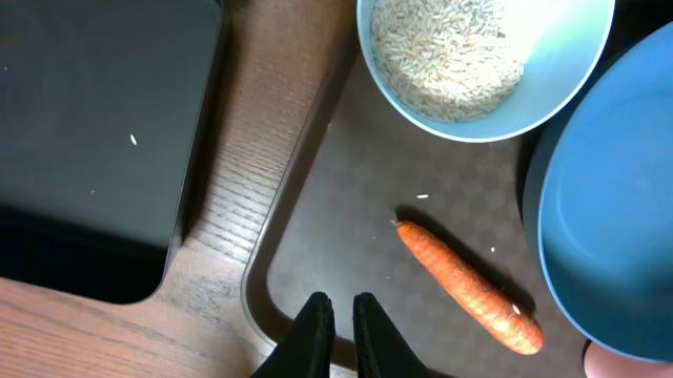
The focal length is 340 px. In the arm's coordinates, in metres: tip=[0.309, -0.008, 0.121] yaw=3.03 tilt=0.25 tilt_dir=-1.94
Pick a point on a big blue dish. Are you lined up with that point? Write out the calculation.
Big blue dish: at (620, 211)
Where the gripper would land: (325, 199)
Offset right in the picture ~ 0.201 m
Offset up in the picture ~ -0.009 m
Picture right, in the arm's axes = (cos(yaw), sin(yaw)) = (cos(3.03), sin(3.03)) = (-0.994, 0.111)
Picture up, in the arm's axes = (-sin(yaw), cos(yaw)) = (-0.111, -0.994)
Move = offset right * picture right + offset up * picture up = 0.201 * (-0.994, 0.111) + (-0.009) * (-0.111, -0.994) = (-0.199, 0.031) m
Target = tip + move = (0.309, -0.008) + (-0.199, 0.031) = (0.110, 0.023) m
Length of the move = sqrt((-0.199)**2 + 0.031**2) = 0.201 m
Lined up (within 0.02 m)? 0.201 >= 0.02, so no
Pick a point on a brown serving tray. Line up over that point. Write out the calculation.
Brown serving tray: at (337, 200)
Where the gripper would land: (325, 199)
Offset right in the picture ~ 0.008 m
Offset up in the picture ~ 0.000 m
Picture right, in the arm's axes = (cos(yaw), sin(yaw)) = (cos(3.03), sin(3.03)) = (-0.994, 0.111)
Picture up, in the arm's axes = (-sin(yaw), cos(yaw)) = (-0.111, -0.994)
Move = offset right * picture right + offset up * picture up = 0.008 * (-0.994, 0.111) + 0.000 * (-0.111, -0.994) = (-0.008, 0.001) m
Target = tip + move = (0.309, -0.008) + (-0.008, 0.001) = (0.301, -0.007) m
Length of the move = sqrt((-0.008)**2 + 0.001**2) = 0.008 m
Lined up before the move (within 0.02 m)? 0.008 < 0.02, so yes
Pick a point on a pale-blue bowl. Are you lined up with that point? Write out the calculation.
Pale-blue bowl: at (557, 63)
Where the gripper would land: (325, 199)
Offset right in the picture ~ 0.121 m
Offset up in the picture ~ 0.081 m
Picture right, in the arm's axes = (cos(yaw), sin(yaw)) = (cos(3.03), sin(3.03)) = (-0.994, 0.111)
Picture up, in the arm's axes = (-sin(yaw), cos(yaw)) = (-0.111, -0.994)
Move = offset right * picture right + offset up * picture up = 0.121 * (-0.994, 0.111) + 0.081 * (-0.111, -0.994) = (-0.129, -0.067) m
Target = tip + move = (0.309, -0.008) + (-0.129, -0.067) = (0.180, -0.075) m
Length of the move = sqrt((-0.129)**2 + (-0.067)**2) = 0.145 m
Lined up (within 0.02 m)? 0.145 >= 0.02, so no
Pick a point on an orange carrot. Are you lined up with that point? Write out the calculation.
Orange carrot: at (468, 286)
Where the gripper would land: (325, 199)
Offset right in the picture ~ 0.090 m
Offset up in the picture ~ -0.051 m
Picture right, in the arm's axes = (cos(yaw), sin(yaw)) = (cos(3.03), sin(3.03)) = (-0.994, 0.111)
Picture up, in the arm's axes = (-sin(yaw), cos(yaw)) = (-0.111, -0.994)
Move = offset right * picture right + offset up * picture up = 0.090 * (-0.994, 0.111) + (-0.051) * (-0.111, -0.994) = (-0.084, 0.061) m
Target = tip + move = (0.309, -0.008) + (-0.084, 0.061) = (0.225, 0.053) m
Length of the move = sqrt((-0.084)**2 + 0.061**2) = 0.104 m
Lined up (within 0.02 m)? 0.104 >= 0.02, so no
